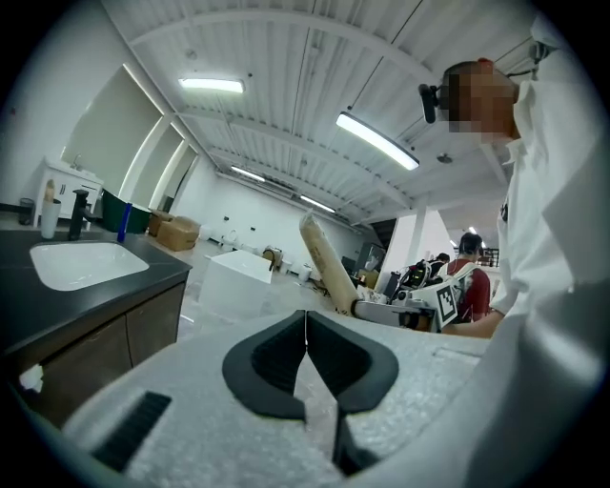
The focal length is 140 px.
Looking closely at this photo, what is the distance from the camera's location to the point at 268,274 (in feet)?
6.379

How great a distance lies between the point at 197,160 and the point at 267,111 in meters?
3.339

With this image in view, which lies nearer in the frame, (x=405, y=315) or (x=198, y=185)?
(x=405, y=315)

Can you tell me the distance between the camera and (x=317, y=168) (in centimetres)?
321.7

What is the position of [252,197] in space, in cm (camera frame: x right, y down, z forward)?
(-197.0, -155.1, 499.8)

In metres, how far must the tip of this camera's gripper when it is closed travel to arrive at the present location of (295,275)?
5.541

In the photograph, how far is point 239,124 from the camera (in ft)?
7.163

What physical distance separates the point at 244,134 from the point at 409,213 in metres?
4.250

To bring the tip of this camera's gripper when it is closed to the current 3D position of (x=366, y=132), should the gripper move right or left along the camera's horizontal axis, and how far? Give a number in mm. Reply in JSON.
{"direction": "right", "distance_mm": 718}

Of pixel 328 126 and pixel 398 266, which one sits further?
pixel 398 266

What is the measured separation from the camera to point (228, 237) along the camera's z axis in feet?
16.154

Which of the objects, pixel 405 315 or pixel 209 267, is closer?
pixel 405 315

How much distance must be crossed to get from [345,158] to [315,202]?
211.1 centimetres

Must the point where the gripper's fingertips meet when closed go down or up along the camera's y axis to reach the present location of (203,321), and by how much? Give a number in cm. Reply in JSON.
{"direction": "down", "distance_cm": 81.4}

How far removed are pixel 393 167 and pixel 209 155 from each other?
548.2cm

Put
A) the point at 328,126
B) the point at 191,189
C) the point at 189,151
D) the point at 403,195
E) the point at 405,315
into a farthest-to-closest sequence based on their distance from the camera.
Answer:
the point at 191,189
the point at 189,151
the point at 403,195
the point at 328,126
the point at 405,315

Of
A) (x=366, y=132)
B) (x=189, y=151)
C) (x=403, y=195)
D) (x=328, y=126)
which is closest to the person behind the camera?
(x=366, y=132)

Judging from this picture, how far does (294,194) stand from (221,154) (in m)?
2.755

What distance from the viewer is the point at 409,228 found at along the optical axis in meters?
2.962

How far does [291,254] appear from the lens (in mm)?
5296

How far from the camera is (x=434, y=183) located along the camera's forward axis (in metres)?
1.979

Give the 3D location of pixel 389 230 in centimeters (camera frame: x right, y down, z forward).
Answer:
(263.7, -30.4, 415.3)

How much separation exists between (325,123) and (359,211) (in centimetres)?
309.4

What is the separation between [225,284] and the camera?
1.487 m

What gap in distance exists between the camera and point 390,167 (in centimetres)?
220.8

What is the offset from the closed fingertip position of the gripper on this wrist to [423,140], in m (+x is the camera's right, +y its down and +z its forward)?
(1.576, -1.388, 1.258)

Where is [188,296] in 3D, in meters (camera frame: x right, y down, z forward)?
(-1.469, 0.717, 1.435)
